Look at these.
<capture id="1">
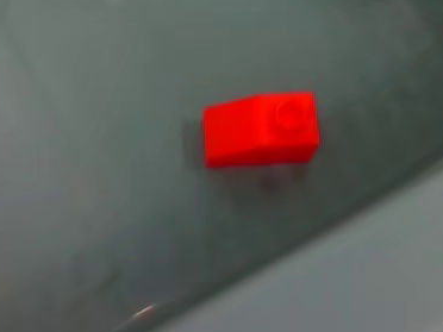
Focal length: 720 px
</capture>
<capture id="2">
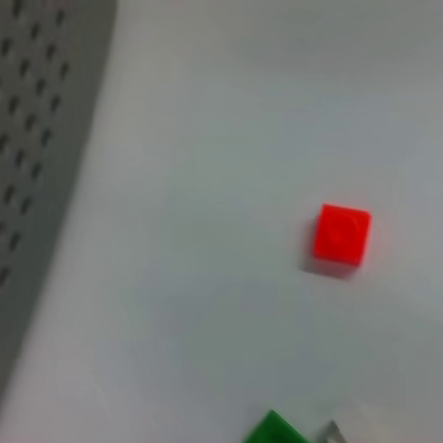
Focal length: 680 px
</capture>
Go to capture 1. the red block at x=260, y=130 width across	3.3 cm
